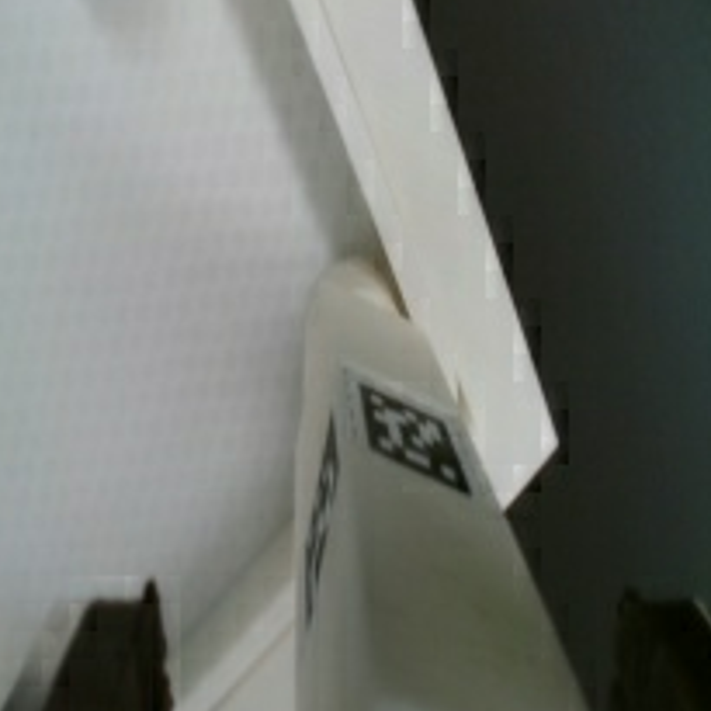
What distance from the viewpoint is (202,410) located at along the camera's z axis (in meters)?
0.189

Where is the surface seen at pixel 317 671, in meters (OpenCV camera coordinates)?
(-0.006, 0.029, 0.091)

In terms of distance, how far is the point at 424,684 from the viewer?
0.064m

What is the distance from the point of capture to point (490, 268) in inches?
6.40

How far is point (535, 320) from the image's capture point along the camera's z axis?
0.645ft

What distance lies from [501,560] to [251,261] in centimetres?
11.5

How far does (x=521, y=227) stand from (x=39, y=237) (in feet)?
0.522

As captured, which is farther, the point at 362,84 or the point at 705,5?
the point at 705,5

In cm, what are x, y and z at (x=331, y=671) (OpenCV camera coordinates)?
(-0.4, 2.6, 8.1)

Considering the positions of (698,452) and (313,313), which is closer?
(313,313)

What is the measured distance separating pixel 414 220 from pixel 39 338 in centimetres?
12.4

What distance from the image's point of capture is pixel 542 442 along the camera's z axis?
173 mm

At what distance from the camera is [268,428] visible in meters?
0.192

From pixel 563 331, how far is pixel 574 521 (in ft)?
0.144

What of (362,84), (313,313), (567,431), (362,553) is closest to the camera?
(362,553)

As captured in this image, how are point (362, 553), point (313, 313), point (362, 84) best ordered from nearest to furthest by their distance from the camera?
point (362, 553), point (362, 84), point (313, 313)

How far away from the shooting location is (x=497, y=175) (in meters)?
0.187

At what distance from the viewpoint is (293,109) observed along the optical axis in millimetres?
175

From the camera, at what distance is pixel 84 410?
18.5 centimetres

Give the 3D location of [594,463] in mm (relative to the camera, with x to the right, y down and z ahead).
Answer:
(90, 23, 208)

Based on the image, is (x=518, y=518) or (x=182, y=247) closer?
(x=182, y=247)

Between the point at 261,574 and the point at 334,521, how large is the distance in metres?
0.103

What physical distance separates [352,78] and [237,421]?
0.261ft
